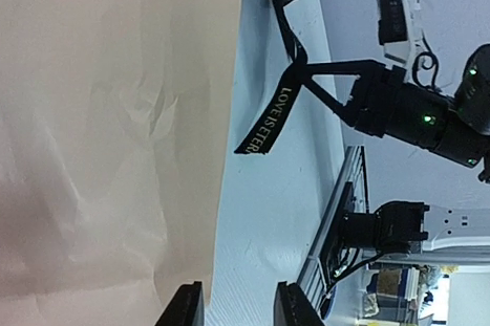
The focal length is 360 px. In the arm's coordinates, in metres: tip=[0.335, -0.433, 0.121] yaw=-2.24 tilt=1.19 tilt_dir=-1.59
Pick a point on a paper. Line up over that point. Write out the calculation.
Paper: at (62, 268)
Spot straight below the gripper: (114, 266)
Gap right in the picture ≈ -0.021 m
Gap up in the picture ≈ 0.002 m
Picture right, in the arm's axes = (cos(yaw), sin(yaw)) = (cos(-2.24), sin(-2.24)) = (-0.620, -0.784)
Picture up, in the arm's axes = (-sin(yaw), cos(yaw)) = (0.784, -0.620)
Move = gap right × picture right + gap up × picture up = -0.021 × (-0.620, -0.784) + 0.002 × (0.784, -0.620) = (0.015, 0.015) m
Target = tip + move = (0.335, -0.433) + (0.015, 0.015) = (0.350, -0.418) m
Length of the move = √(0.015² + 0.015²) = 0.021 m
Lined up to begin with (within 0.02 m)? 0.021 ≥ 0.02, so no
